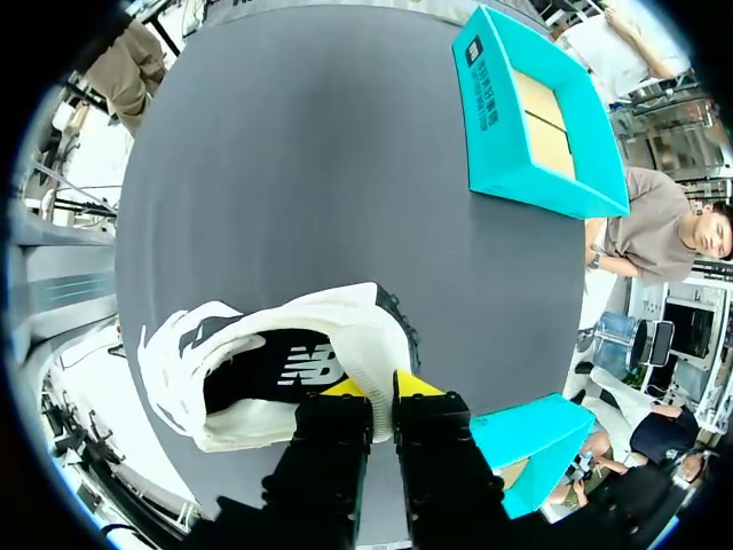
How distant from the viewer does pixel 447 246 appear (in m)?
0.34

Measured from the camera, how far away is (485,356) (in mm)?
368

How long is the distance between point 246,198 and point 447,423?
34.1cm

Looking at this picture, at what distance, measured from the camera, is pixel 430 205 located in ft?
1.07

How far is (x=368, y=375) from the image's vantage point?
0.10 meters

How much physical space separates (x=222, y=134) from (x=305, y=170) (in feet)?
0.55

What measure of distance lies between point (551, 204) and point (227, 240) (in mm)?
519

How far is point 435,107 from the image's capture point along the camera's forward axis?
31.3 cm

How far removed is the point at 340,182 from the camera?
30.2 centimetres

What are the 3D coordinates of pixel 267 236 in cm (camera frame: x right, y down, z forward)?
(-15.7, -6.1, 29.2)

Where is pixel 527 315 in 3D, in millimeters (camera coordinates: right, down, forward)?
(257, 61, 377)

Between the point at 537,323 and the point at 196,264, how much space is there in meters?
0.59

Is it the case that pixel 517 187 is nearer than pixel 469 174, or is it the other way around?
pixel 517 187

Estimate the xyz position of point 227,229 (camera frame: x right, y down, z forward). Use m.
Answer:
(-0.221, -0.073, 0.280)

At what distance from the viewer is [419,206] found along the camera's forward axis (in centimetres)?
32.4

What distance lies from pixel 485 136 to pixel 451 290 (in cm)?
23.4

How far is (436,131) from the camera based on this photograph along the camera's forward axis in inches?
12.50

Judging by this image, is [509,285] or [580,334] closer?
[509,285]

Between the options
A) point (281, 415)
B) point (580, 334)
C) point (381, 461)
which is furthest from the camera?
point (580, 334)

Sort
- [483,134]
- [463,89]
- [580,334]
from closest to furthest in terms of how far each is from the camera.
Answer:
[483,134] < [463,89] < [580,334]

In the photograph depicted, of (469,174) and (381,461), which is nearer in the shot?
(469,174)

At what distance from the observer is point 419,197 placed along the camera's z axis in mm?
323

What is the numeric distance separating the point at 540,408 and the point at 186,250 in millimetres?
705
